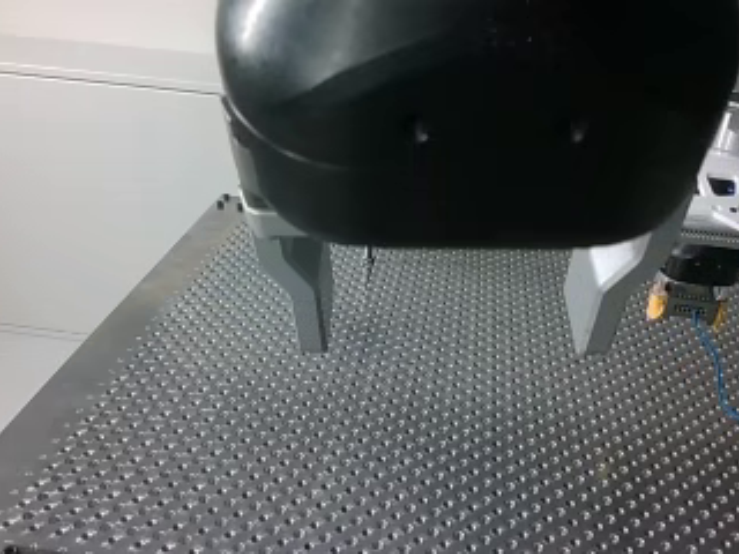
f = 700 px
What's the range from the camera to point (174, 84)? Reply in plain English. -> The camera is 1512 mm from point (174, 84).
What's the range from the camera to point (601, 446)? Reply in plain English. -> The camera is 629 mm from point (601, 446).
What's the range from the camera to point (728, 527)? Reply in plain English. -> The camera is 551 mm from point (728, 527).
